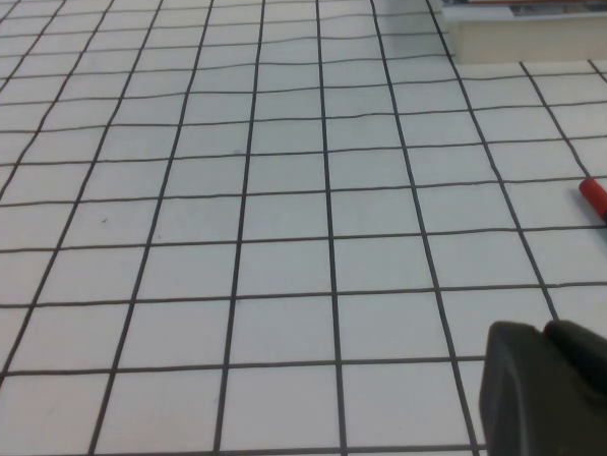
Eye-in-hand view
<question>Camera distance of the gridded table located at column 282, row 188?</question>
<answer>It's 15.3 inches away.</answer>
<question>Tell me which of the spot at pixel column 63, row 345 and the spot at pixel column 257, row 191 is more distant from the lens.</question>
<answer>The spot at pixel column 257, row 191 sits farther back.</answer>
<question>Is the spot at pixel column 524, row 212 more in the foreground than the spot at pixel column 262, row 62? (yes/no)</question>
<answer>Yes</answer>
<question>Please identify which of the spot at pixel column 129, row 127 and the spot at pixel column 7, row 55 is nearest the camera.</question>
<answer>It's the spot at pixel column 129, row 127.</answer>
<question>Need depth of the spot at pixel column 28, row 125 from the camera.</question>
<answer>About 18.9 inches.</answer>
